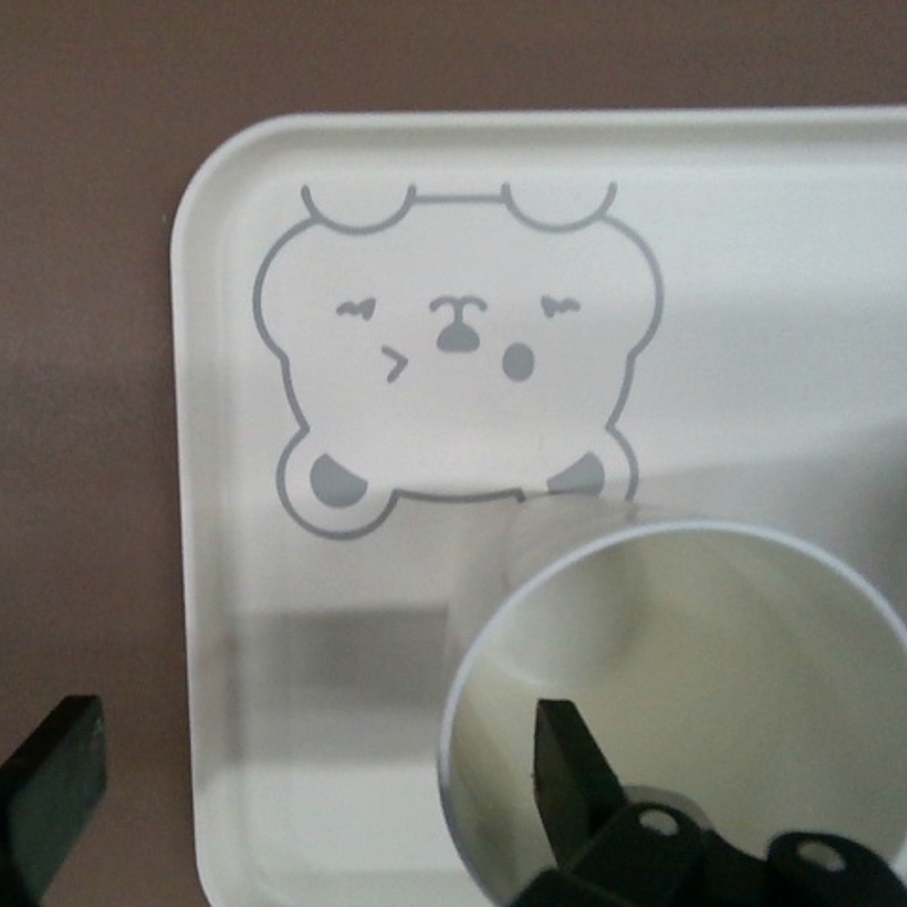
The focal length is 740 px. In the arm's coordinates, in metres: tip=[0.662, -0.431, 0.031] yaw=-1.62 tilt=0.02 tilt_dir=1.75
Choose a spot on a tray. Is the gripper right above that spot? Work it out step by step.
Tray: at (775, 284)
Spot straight below the gripper: (329, 679)
Offset right in the image ≈ 0.115 m
Offset up in the image ≈ 0.103 m
Image right, in the arm's axes = (cos(yaw), sin(yaw)) = (cos(-1.62), sin(-1.62)) = (-0.049, -0.999)
Image up, in the arm's axes = (-sin(yaw), cos(yaw)) = (0.999, -0.049)
Move = offset right · image right + offset up · image up = 0.115 · (-0.049, -0.999) + 0.103 · (0.999, -0.049) = (0.097, -0.120) m
Goal = tip + move = (0.662, -0.431) + (0.097, -0.120) = (0.759, -0.551) m
Distance to move = √(0.097² + (-0.120)²) = 0.154 m
Lined up (within 0.02 m)? 0.154 ≥ 0.02, so no
